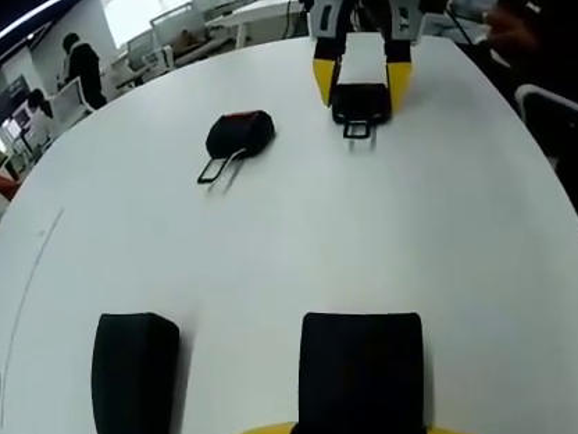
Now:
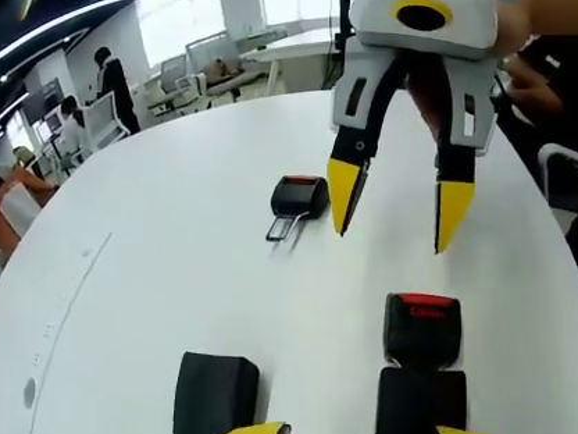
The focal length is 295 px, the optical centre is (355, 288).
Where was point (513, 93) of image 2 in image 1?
[490, 38]
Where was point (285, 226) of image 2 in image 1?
[220, 166]
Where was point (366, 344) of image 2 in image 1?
[301, 281]
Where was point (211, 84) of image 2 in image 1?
[178, 55]
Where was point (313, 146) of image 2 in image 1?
[263, 88]
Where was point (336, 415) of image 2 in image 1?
[266, 376]
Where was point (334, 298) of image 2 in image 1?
[267, 235]
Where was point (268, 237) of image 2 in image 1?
[201, 179]
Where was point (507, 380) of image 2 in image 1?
[488, 326]
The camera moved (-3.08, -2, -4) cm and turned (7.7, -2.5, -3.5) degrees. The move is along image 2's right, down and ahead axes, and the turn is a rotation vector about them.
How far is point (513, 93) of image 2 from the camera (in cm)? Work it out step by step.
Same point in image 1: (490, 38)
Lens distortion: too large to triangulate
Depth by eye ≈ 69.1 cm
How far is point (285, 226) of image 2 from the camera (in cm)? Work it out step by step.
Same point in image 1: (220, 166)
Lens distortion: too large to triangulate
Depth by eye ≈ 27.7 cm
